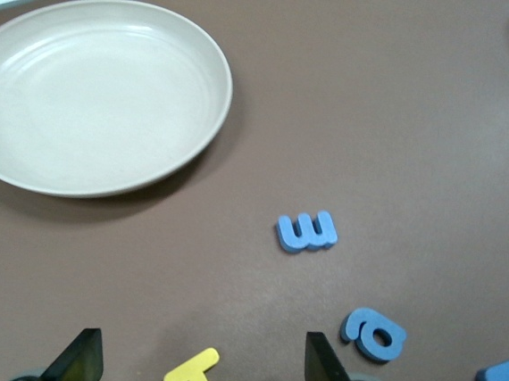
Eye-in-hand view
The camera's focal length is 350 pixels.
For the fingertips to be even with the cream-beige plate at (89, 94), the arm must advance 0.128 metres.
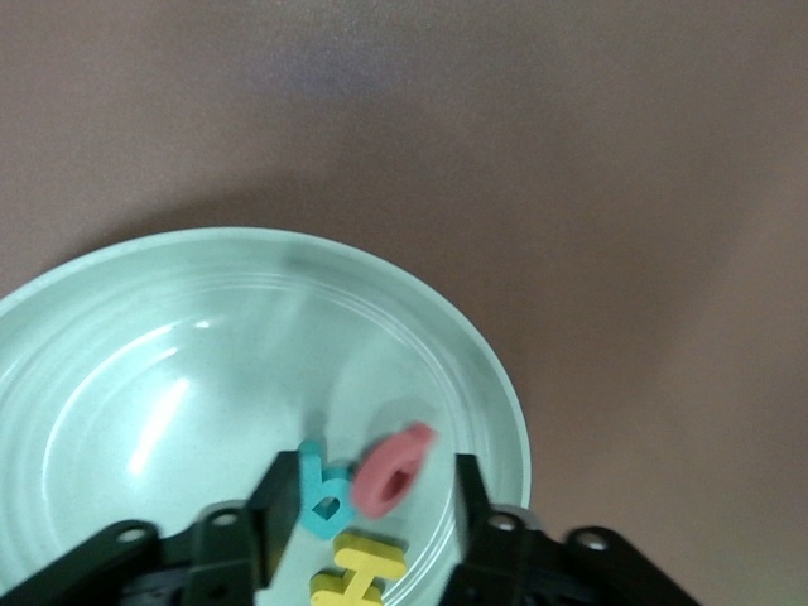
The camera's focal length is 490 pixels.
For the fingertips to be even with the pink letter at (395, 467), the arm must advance 0.010 metres.
